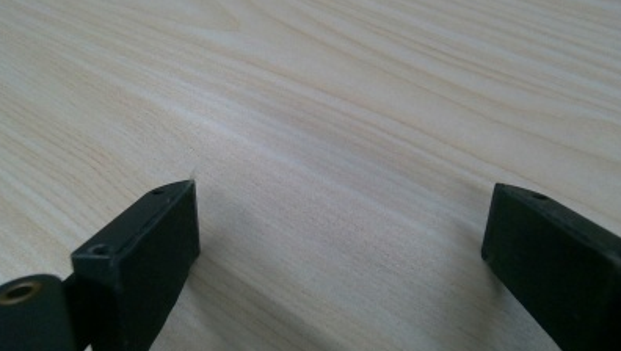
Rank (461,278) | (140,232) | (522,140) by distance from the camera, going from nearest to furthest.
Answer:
(140,232), (461,278), (522,140)

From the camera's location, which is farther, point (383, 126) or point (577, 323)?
point (383, 126)

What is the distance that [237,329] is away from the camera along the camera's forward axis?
92mm

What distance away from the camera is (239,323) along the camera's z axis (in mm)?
93

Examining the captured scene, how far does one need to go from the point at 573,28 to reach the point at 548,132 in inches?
2.42

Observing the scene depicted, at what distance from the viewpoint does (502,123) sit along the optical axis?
12.4 cm

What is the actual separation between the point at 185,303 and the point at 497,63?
14.4cm

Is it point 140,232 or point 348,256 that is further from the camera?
point 348,256

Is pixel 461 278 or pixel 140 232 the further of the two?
pixel 461 278

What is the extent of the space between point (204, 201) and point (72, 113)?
65 millimetres

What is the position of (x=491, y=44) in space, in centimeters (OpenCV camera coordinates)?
(7.6, -5.5, 14.3)

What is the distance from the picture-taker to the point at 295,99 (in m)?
0.13

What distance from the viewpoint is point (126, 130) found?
12.2cm

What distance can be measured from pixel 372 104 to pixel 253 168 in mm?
51

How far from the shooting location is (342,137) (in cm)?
12.1

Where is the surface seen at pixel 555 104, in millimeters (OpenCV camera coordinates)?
(93, -27, 128)

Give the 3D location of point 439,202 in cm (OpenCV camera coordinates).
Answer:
(4.1, 0.9, 11.0)

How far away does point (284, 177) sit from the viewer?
11.4 centimetres

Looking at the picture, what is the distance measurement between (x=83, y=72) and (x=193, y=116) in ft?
0.17

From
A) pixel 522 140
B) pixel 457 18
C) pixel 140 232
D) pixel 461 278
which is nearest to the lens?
pixel 140 232

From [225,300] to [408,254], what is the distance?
0.06 metres

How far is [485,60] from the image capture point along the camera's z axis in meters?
0.14

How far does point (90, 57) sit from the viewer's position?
0.14 meters
